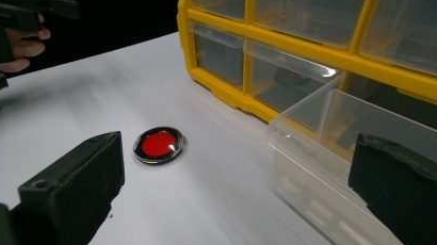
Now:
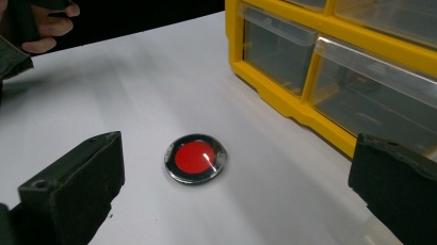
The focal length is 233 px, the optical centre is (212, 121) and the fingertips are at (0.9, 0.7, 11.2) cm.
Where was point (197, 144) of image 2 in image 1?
[161, 134]
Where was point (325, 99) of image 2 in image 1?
[263, 90]
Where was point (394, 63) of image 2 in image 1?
[292, 53]
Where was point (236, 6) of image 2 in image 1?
[186, 23]
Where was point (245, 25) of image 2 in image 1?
[196, 38]
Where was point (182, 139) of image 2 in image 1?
[148, 131]
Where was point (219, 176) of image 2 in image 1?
[179, 156]
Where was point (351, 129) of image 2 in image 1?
[281, 110]
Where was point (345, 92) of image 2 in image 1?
[279, 84]
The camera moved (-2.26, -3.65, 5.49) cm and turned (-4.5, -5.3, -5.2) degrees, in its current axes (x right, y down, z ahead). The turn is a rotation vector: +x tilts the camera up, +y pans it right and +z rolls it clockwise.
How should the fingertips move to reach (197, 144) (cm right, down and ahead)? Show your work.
Same point in image 1: (161, 134)
Lens distortion: small
With the camera's turn undone = (161, 134) rotated by (4.5, 5.3, 5.2) degrees = (183, 112)
Disparity in y = 112 - 144 = -32 px
Pixels from centre = 112 - 121 = -9 px
Depth = (focal length * move down - pixels from centre * move ahead) / disparity = (233 * (-3.65) - (-9) * 5.49) / (-32) = (-850.45 - (-49.41)) / (-32) = -801.04 / (-32) = 25.0 cm
Right of the camera = (x - centre x) * depth / focal length = (197 - 212) * 25.0 / 233 = -1.6 cm
Down from the camera = (y - centre y) * depth / focal length = (144 - 121) * 25.0 / 233 = 2.5 cm
From the fingertips = (right, down, depth) - fingertips = (-1.6, 2.5, 25.0) - (0.9, 0.7, 11.2) = (-2.5, 1.8, 13.8) cm
Between the fingers? no
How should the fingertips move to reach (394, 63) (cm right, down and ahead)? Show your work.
Same point in image 1: (292, 53)
Lens distortion: small
With the camera's turn undone = (292, 53) rotated by (4.5, 5.3, 5.2) degrees = (327, 39)
Disparity in x = 327 - 394 = -67 px
Pixels from centre = 327 - 212 = 115 px
Depth = (focal length * move right - pixels from centre * move ahead) / disparity = (233 * (-2.26) - 115 * 5.49) / (-67) = (-526.58 - 631.35) / (-67) = -1157.93 / (-67) = 17.3 cm
Right of the camera: about 13.7 cm
Down from the camera: about -4.4 cm
From the fingertips = (right, down, depth) - fingertips = (13.7, -4.4, 17.3) - (0.9, 0.7, 11.2) = (12.8, -5.1, 6.1) cm
Between the fingers? no
